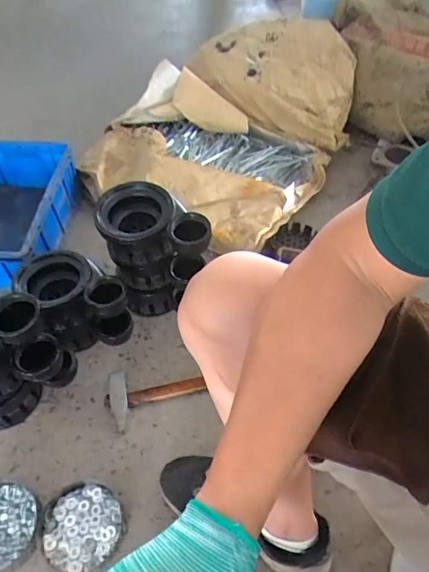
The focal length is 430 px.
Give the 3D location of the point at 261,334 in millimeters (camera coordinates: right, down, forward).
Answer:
(38, 39, 348)

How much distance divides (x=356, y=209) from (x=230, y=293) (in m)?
0.138

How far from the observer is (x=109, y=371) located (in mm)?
890

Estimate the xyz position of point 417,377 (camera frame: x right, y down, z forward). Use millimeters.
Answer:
(190, 85, 400)

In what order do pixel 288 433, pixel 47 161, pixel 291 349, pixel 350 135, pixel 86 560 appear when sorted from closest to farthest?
pixel 288 433, pixel 291 349, pixel 86 560, pixel 47 161, pixel 350 135

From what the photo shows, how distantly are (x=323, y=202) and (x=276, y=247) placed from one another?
0.226m

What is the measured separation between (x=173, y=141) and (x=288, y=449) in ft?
3.477

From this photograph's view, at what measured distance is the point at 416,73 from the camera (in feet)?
3.865

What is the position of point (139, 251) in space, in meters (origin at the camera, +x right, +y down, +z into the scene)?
(-0.139, -0.063, 0.796)

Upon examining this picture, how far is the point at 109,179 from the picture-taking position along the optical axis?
1176 mm

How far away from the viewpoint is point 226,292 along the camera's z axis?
41.9 cm

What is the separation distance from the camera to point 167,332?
93.7cm

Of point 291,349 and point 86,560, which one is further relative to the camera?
point 86,560

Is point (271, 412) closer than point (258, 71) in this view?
Yes

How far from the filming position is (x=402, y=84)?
1.205 m

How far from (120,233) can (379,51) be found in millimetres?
927

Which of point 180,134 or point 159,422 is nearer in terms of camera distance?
point 159,422

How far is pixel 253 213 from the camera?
3.435ft

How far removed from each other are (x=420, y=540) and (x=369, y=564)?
306 mm

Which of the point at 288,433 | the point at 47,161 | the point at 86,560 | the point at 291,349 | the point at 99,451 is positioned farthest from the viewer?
the point at 47,161

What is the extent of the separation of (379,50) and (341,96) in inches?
5.63

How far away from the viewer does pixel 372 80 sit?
49.05 inches

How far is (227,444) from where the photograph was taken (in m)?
0.300
